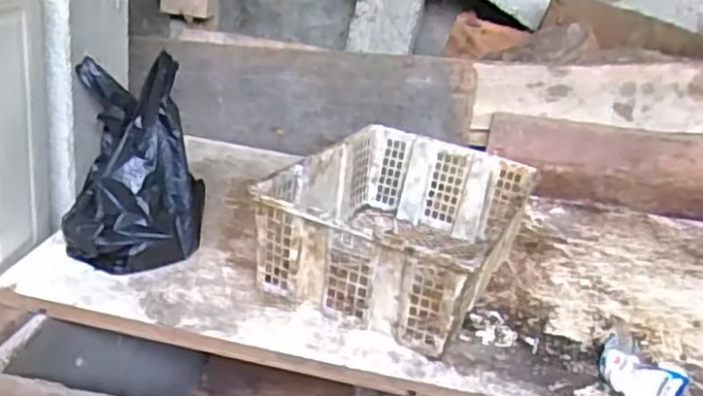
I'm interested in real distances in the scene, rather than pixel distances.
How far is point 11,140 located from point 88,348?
0.35 m

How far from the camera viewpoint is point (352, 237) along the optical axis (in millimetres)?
938

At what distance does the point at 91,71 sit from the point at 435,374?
2.257 feet

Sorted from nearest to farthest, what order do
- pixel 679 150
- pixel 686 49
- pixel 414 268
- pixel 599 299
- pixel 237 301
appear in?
pixel 414 268 < pixel 237 301 < pixel 599 299 < pixel 679 150 < pixel 686 49

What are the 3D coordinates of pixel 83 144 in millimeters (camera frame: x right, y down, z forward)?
(-432, -87, 1141)

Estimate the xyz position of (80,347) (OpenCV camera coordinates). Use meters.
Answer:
(-0.420, 0.232, 1.093)

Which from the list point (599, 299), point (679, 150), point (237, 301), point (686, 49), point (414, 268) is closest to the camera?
point (414, 268)

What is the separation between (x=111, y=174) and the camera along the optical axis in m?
1.04

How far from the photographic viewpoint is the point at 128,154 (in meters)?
1.03

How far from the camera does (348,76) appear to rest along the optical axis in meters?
1.56

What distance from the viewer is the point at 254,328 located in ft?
3.18

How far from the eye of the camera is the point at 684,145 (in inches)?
60.69

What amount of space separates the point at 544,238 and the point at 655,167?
1.231 ft

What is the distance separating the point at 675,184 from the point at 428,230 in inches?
24.59

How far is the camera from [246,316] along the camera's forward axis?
98.8 centimetres

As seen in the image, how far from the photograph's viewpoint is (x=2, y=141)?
0.95 m

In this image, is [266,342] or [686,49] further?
[686,49]

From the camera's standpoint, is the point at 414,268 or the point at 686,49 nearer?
the point at 414,268

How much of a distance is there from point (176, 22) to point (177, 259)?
72.0 cm

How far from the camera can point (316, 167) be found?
3.789 ft

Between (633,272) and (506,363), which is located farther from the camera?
(633,272)

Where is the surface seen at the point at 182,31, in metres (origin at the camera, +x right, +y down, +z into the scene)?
(-0.384, -0.377, 1.602)

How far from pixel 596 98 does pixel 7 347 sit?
1.24 metres
